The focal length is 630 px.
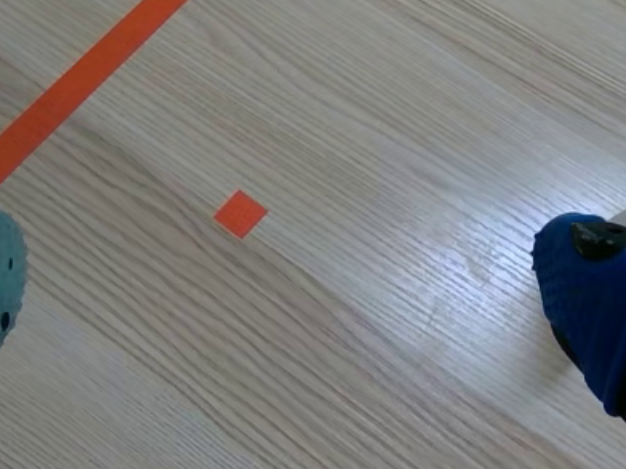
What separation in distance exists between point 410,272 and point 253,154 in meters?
0.103

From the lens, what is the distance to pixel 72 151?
0.328m

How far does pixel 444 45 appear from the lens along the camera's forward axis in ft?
1.189

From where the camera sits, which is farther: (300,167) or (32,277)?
(300,167)

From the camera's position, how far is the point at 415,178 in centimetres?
33.3

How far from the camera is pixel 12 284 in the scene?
108 millimetres

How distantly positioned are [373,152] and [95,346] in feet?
0.558

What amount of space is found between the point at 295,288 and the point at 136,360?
0.081 metres

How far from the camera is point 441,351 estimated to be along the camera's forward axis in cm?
30.4

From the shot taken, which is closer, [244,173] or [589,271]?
[589,271]

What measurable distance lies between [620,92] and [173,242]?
0.268m

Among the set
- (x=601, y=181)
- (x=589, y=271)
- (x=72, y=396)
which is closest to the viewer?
(x=589, y=271)

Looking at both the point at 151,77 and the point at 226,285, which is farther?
the point at 151,77

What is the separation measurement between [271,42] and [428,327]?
0.182 metres

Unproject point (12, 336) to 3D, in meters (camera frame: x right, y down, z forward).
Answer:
(-0.140, 0.048, 0.296)

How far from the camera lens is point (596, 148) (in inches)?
13.58

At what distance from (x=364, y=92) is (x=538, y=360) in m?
0.170

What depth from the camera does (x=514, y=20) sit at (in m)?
0.371

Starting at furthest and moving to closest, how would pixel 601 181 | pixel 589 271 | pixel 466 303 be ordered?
pixel 601 181
pixel 466 303
pixel 589 271

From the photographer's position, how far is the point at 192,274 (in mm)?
310

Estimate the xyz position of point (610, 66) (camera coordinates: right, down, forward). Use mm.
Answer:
(178, -101, 363)

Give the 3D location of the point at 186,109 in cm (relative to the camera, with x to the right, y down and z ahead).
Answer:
(-6.8, -6.8, 34.0)

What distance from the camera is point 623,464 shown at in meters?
0.291
